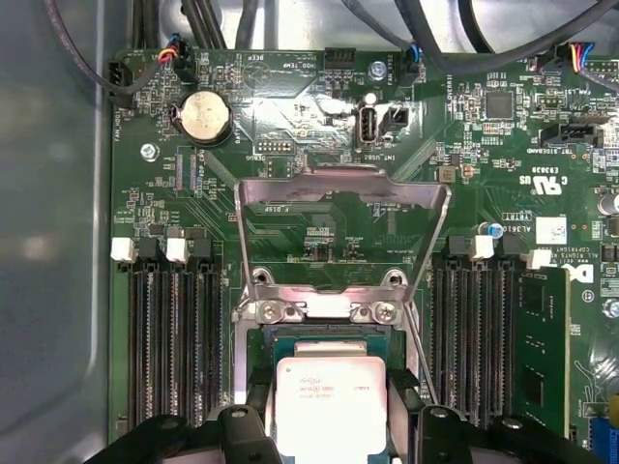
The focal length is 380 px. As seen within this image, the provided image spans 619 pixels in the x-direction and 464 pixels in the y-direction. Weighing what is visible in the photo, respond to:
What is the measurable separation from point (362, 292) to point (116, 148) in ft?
0.392

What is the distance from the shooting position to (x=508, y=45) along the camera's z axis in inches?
6.93

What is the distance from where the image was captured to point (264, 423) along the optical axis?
11.1cm

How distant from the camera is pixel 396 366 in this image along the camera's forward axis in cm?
15.8

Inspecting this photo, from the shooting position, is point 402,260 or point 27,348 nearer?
point 27,348

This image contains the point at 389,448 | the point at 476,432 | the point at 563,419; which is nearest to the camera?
the point at 476,432

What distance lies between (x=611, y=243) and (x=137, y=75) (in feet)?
0.702

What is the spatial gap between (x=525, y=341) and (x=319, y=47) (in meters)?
0.154

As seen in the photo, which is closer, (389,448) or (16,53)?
(16,53)

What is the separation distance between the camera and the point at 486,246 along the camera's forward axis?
0.143 m

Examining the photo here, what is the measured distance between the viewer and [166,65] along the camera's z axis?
0.529 feet

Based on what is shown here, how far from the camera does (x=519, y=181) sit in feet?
0.531

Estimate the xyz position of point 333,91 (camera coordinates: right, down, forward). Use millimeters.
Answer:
(10, -62, 162)

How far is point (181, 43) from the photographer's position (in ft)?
0.473

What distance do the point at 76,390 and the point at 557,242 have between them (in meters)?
0.202

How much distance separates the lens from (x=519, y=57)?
0.155 m

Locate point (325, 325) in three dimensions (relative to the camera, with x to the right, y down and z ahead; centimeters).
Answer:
(0.7, 3.6, 15.7)

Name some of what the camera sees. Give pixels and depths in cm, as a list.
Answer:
- metal load plate (344, 188): 16.1 cm
- cpu (330, 398): 14.5 cm
